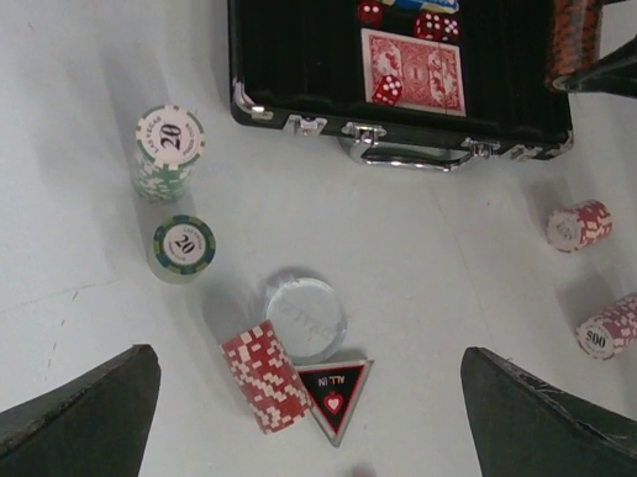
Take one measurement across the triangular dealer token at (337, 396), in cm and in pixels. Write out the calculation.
True size ≈ 5.4 cm
Edges: (334, 364), (342, 437)
Apparent size = √((342 − 334)² + (437 − 364)²) = 73 px
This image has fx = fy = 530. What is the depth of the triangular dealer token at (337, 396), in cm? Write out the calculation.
Depth = focal length × true size / apparent size = 530 × 5.4 / 73 = 39.2 cm
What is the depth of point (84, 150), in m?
0.36
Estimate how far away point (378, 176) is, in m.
0.43
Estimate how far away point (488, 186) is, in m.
0.47
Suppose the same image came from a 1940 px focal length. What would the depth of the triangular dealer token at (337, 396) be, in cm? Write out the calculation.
Depth = focal length × true size / apparent size = 1940 × 5.4 / 73 = 143.5 cm
